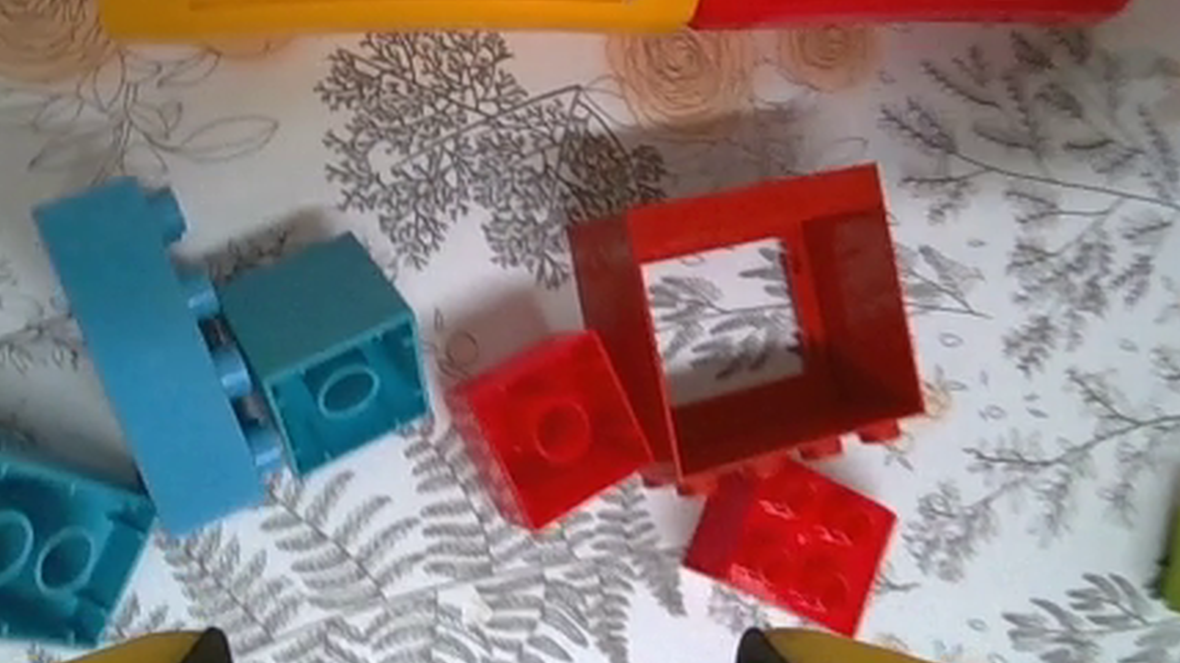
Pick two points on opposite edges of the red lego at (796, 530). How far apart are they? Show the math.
Real span ≈ 3.1 cm
Endpoints: (766, 601), (819, 478)
Span in pixels = √((819 − 766)² + (601 − 478)²) = 134 px
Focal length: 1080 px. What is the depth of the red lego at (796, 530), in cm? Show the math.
Depth = focal length × real span ÷ span in pixels = 1080 × 3.1 ÷ 134 = 25.0 cm
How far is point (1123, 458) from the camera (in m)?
0.294
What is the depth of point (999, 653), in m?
0.278
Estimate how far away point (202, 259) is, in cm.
22.4
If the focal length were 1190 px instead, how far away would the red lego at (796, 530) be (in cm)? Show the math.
Depth = focal length × real span ÷ span in pixels = 1190 × 3.1 ÷ 134 = 27.5 cm
